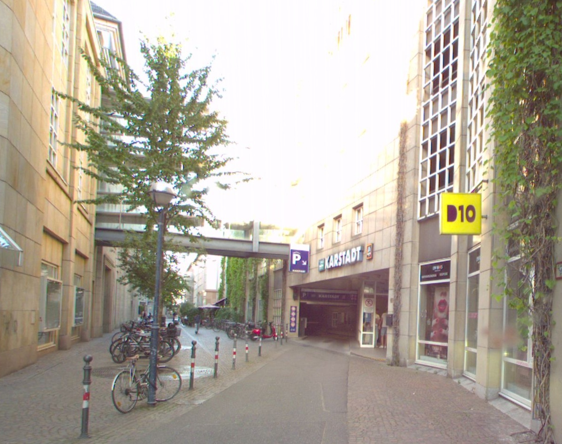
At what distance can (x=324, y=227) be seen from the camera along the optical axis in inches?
922

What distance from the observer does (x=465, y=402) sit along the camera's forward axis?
24.2 feet

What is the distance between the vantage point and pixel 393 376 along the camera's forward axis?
1115 cm

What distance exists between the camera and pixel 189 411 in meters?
7.94

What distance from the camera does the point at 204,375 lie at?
1232 cm

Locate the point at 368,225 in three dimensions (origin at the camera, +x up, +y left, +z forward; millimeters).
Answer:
(-51, -3392, 17735)

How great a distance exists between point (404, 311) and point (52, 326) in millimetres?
11948

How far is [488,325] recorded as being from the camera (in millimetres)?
7943

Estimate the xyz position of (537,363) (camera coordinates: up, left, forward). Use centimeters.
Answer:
(-172, -324, 511)

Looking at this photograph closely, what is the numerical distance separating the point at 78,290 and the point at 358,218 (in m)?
12.2

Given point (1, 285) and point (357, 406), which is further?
point (1, 285)

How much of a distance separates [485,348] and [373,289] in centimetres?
1290

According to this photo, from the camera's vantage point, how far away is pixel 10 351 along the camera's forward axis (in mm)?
11997

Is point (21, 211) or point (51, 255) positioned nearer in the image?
point (21, 211)

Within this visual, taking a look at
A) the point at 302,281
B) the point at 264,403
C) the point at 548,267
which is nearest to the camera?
the point at 548,267

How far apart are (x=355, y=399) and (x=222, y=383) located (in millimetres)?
4164

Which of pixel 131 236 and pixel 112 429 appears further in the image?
pixel 131 236

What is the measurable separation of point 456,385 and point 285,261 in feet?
67.9

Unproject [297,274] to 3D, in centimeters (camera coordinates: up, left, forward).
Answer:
(-294, -108, 2711)

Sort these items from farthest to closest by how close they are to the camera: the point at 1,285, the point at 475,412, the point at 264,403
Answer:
1. the point at 1,285
2. the point at 264,403
3. the point at 475,412

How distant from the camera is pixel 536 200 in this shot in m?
5.39

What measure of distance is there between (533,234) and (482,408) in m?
3.34

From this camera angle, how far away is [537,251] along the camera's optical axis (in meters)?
5.23
